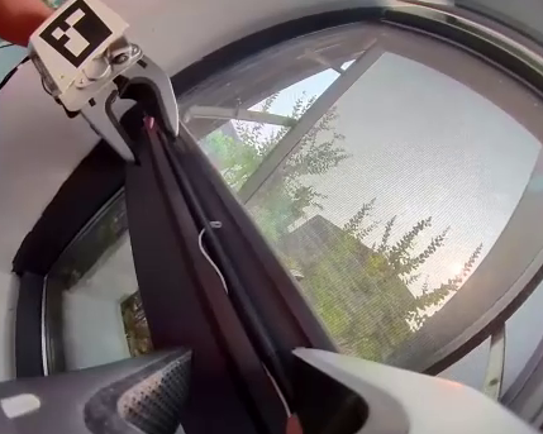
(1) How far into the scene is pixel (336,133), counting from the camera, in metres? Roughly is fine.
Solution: That's 0.54 m.
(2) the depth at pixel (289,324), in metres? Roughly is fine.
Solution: The camera is 0.10 m from pixel (289,324).
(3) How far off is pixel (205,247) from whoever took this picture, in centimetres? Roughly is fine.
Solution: That's 12 cm.
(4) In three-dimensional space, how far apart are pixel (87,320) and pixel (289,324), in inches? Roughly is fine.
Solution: It's about 35 in.
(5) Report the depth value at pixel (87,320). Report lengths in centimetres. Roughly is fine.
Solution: I'd say 48 cm.
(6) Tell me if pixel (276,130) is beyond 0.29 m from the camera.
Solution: yes
